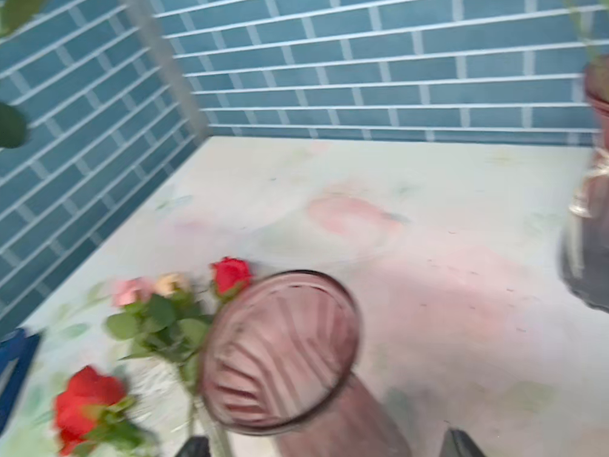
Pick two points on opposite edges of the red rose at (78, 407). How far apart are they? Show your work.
Real span ≈ 4.9 cm
Edges: (62, 393), (96, 423)
Span in the image = sqrt((96 - 62)^2 + (423 - 393)^2) = 45 px
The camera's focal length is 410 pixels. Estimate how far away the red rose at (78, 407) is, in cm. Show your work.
Depth = focal length * real span / span in the image = 410 * 4.9 / 45 = 44.6 cm
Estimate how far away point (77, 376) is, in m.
0.467
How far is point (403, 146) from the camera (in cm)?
70.7
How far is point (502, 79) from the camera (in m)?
0.610
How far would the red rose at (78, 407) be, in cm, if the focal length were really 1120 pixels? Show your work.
Depth = focal length * real span / span in the image = 1120 * 4.9 / 45 = 122.0 cm
